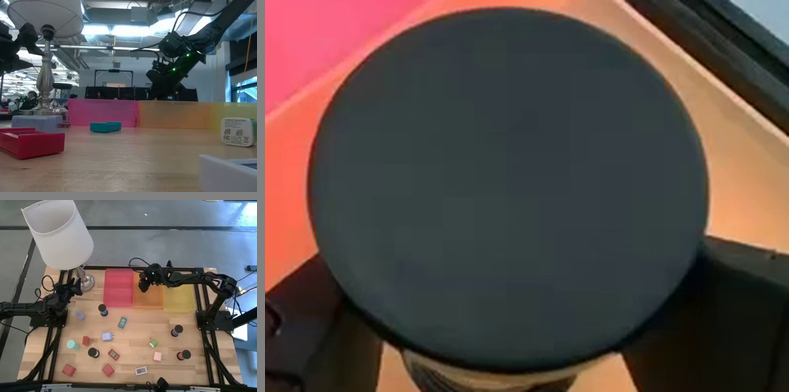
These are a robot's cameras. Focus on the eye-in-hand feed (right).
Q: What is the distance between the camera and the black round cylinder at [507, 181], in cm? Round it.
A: about 7cm
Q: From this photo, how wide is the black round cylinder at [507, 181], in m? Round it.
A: about 0.05m
